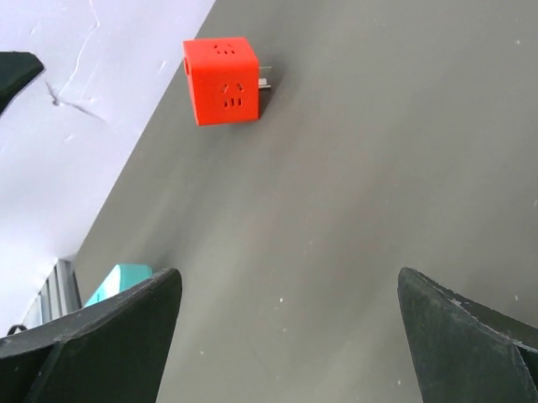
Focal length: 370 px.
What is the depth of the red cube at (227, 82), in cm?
34.0
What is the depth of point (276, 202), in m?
0.298
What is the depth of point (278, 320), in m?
0.254
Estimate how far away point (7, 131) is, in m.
0.541
